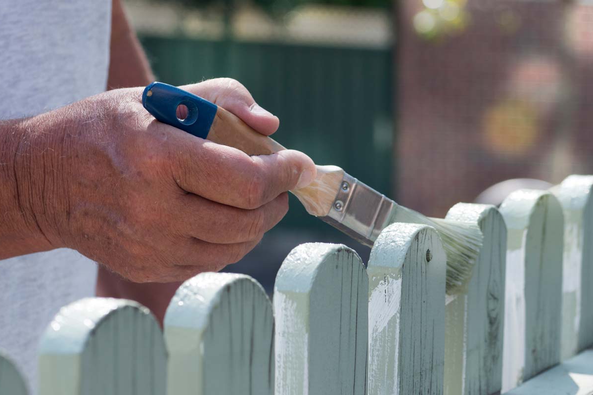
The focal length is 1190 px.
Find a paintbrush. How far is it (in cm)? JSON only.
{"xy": [326, 186], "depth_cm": 64.8}
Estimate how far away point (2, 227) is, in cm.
62.8
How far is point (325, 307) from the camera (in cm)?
53.0
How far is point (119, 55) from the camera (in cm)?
87.9
